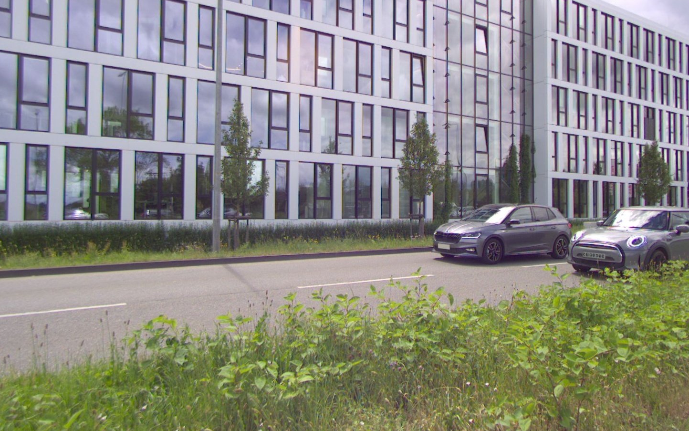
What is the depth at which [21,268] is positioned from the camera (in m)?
9.08

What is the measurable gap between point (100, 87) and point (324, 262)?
15.4 meters

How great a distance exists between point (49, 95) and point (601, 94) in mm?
40843

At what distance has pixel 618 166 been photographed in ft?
137

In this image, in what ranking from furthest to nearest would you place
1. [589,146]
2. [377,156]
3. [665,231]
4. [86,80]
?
[589,146]
[377,156]
[86,80]
[665,231]

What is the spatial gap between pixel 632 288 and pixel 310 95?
2209 centimetres

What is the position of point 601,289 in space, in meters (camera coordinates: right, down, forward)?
(3.47, 0.95, 6.37)

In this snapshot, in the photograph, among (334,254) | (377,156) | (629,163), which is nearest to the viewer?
(334,254)

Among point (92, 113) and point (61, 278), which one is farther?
point (92, 113)

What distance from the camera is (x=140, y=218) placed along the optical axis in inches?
828

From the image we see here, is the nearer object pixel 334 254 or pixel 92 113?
pixel 334 254

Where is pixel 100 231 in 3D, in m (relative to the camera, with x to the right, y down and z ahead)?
(-10.03, 0.63, 19.46)

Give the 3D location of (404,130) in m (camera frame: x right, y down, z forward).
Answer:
(3.74, -5.06, 28.92)

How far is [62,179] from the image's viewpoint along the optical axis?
19864 mm

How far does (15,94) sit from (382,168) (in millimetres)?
18924

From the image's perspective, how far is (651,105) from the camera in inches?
1745

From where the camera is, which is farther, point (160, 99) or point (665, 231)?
point (160, 99)

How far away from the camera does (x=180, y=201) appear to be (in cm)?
2219

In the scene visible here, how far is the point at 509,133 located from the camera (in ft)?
117

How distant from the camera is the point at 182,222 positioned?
2156 centimetres

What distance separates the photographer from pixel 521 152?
36355 millimetres

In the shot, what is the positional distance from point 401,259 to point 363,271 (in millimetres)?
2053

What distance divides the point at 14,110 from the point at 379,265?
56.0 feet
